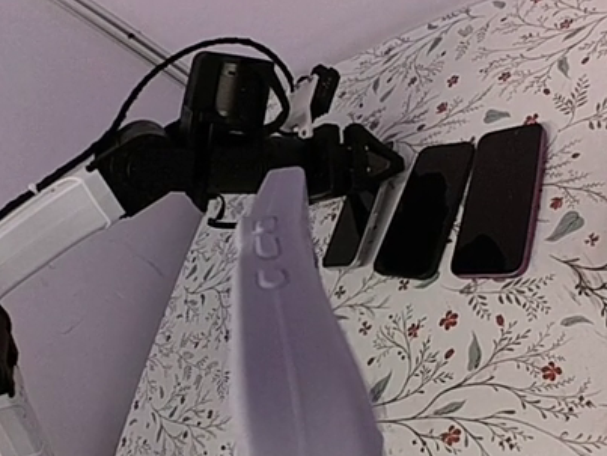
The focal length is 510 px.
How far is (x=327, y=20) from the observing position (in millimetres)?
749

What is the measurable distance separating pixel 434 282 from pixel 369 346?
8.4cm

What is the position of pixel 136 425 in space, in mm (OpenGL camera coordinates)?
(-262, -298, -724)

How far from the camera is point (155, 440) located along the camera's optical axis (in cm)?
65.8

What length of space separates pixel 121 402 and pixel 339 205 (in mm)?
539

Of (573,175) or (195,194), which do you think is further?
(195,194)

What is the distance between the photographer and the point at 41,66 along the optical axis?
2.645 ft

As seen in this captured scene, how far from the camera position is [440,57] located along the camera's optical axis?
0.59m

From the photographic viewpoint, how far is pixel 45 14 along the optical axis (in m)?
0.81

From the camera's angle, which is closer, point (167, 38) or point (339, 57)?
point (339, 57)

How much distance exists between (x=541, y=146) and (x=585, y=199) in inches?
2.62

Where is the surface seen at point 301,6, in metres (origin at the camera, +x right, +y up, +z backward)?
(-0.005, 0.340, -0.740)

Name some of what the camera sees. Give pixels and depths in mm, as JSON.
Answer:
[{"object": "blurred phone case", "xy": [303, 432], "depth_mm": 59}]

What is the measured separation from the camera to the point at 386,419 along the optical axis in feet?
1.30

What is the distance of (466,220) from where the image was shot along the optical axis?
42.7 centimetres

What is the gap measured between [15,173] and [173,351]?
0.40 m

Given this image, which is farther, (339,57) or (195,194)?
(339,57)

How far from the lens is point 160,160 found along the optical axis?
1.328ft
